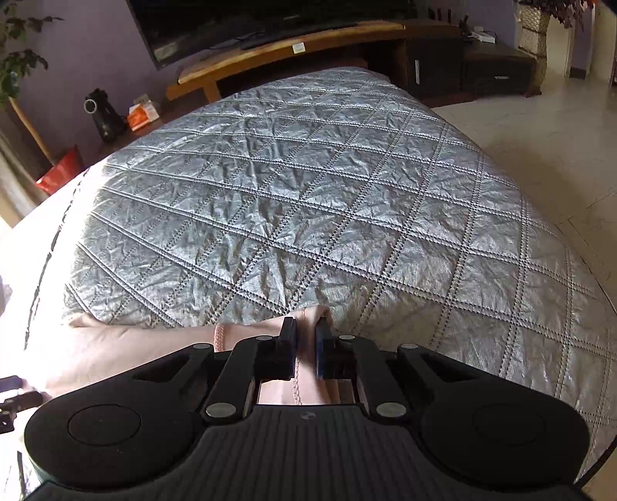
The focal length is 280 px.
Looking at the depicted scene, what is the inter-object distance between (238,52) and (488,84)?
1.133 meters

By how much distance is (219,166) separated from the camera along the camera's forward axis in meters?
0.331

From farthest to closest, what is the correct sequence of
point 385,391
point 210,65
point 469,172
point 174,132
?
1. point 210,65
2. point 174,132
3. point 469,172
4. point 385,391

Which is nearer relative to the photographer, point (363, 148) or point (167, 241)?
point (167, 241)

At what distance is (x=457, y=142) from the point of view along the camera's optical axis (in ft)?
0.913

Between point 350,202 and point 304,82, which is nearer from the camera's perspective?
point 350,202

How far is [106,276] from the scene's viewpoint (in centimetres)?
26.3

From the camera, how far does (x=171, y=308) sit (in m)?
0.220

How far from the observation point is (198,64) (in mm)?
824

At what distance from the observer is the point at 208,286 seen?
0.225 meters

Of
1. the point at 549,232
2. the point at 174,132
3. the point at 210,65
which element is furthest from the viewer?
the point at 210,65

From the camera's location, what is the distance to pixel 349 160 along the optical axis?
0.286 m

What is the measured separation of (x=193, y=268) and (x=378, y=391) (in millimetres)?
215

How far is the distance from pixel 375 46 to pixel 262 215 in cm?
109.7

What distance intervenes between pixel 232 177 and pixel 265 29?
2.950ft

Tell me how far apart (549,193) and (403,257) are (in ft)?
2.967

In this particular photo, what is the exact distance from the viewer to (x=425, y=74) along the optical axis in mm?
925

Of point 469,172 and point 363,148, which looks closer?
point 469,172

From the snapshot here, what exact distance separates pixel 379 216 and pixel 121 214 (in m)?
0.321

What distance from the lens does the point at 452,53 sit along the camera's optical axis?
85.9 cm

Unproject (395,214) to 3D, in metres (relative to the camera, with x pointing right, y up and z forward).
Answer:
(0.073, 0.036, 0.229)

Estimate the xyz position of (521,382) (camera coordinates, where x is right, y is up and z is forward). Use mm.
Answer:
(134, -77, 130)

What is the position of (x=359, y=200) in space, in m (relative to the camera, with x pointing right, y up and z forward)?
(0.046, 0.051, 0.250)
